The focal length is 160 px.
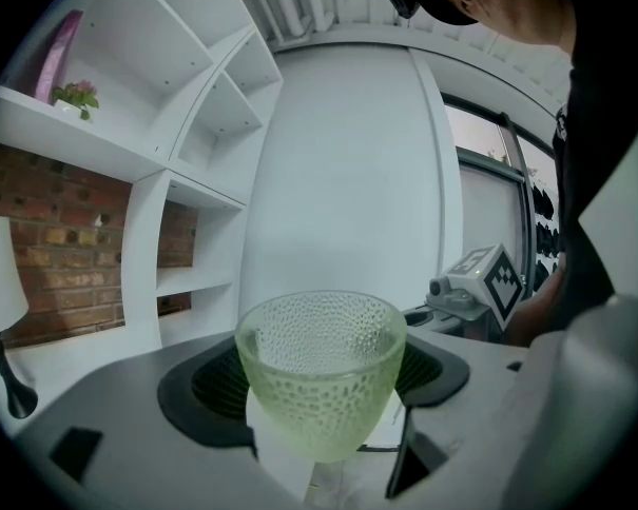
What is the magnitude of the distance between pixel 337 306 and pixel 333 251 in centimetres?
51.7

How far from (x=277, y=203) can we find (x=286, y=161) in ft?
0.69

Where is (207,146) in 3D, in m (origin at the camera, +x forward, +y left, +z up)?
(0.494, 0.458, 0.444)

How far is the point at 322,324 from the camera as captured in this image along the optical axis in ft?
0.35

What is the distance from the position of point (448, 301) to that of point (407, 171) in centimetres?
63.0

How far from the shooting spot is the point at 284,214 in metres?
0.65

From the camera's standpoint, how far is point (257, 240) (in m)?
0.67

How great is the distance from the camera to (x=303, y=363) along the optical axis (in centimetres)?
10.7

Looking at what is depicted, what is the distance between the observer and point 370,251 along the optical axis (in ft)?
1.95

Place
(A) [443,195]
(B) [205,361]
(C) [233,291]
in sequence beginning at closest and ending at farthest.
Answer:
(B) [205,361], (C) [233,291], (A) [443,195]

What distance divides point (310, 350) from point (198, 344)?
0.244ft

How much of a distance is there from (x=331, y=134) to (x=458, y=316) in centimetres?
80.3

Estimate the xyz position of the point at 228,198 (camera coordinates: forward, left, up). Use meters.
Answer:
(0.412, 0.265, 0.165)

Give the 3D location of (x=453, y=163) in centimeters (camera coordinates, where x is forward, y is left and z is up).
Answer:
(52.6, -60.4, 40.5)

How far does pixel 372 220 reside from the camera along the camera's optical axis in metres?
0.60

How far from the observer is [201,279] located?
1.254ft

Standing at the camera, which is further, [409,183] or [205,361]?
[409,183]

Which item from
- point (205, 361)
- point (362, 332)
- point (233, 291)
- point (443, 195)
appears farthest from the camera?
point (443, 195)

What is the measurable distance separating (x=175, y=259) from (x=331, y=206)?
68.4cm

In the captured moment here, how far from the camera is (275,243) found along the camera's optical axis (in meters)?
0.65

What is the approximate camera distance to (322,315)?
0.11 meters

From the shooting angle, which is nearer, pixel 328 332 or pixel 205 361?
pixel 205 361
